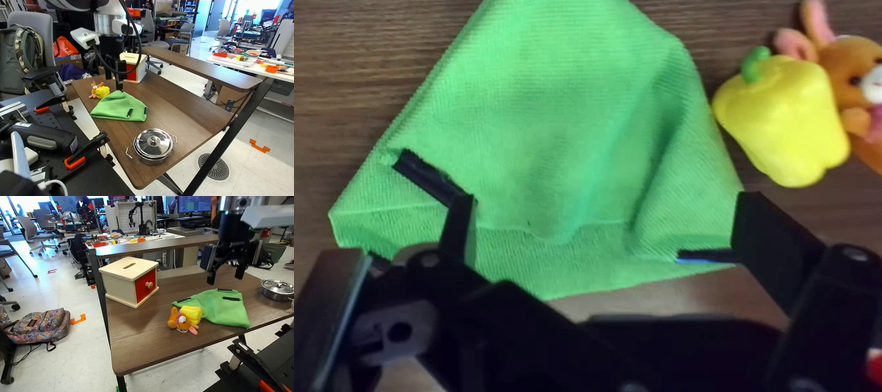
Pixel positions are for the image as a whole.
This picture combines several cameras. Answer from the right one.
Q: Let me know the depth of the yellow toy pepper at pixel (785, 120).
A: 22.1cm
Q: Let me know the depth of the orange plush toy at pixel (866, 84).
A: 21.9cm
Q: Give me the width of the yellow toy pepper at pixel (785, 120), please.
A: 6.6cm
